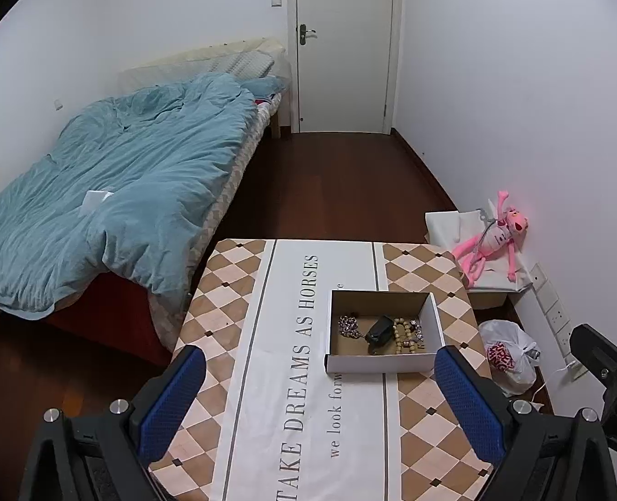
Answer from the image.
Q: Can you see whether the blue duvet at pixel (116, 193) or the black pouch at pixel (378, 331) is farther from the camera?
A: The blue duvet
Q: From this vantage point, how far off is the pink plush toy at pixel (497, 243)? Use centimeters. Round it.
A: 88 centimetres
Q: Relative to the shallow cardboard box at pixel (436, 317), how far back does the white plastic bag at pixel (510, 357) sit? Use centimeters. Round it.
A: 24 centimetres
Q: Ranking the closed door at pixel (344, 43) and the point at (160, 164) by distance from the camera, which comes out farther?
A: The closed door at pixel (344, 43)
Q: Can you tell if the point at (483, 349) is closer to the camera than the point at (287, 33)? Yes or no?
A: Yes
Q: Check whether the distance from the camera to the point at (301, 226) exceeds 300 centimetres. Yes or no?
A: No
Q: How much is the distance from the closed door at pixel (344, 43) to the point at (301, 226)? Use centimeters. Round it.
A: 168 centimetres
Q: What's the distance from my viewpoint to the point at (145, 318)? Use centimeters. Round it.
A: 56 centimetres
